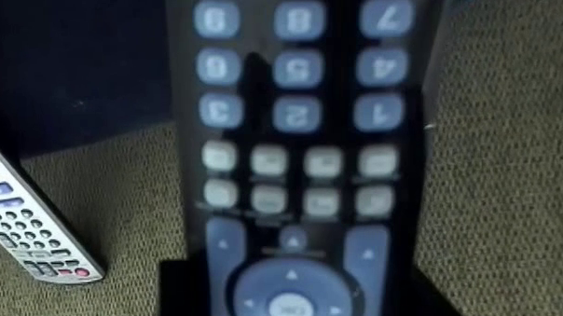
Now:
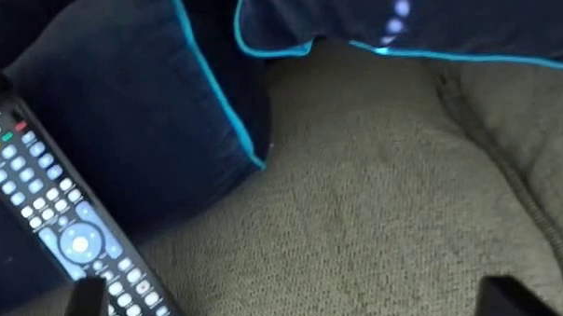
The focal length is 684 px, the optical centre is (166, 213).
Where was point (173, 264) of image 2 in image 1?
hidden
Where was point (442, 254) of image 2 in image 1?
out of view
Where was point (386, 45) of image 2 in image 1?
out of view
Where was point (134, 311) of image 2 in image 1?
hidden
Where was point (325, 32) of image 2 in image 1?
out of view
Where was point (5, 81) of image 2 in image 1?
out of view
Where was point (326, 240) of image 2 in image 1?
[542, 127]
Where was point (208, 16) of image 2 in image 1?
out of view
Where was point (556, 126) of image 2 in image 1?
out of view
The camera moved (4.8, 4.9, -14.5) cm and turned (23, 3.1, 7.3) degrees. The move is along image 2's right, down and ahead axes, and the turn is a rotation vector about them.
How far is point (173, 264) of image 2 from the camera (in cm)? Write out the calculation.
Match in image 1: hidden, so can't triangulate
Estimated depth ~ 48.8 cm
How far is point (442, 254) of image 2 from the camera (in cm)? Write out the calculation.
Match in image 1: out of view, so can't triangulate
Estimated depth ~ 43.4 cm
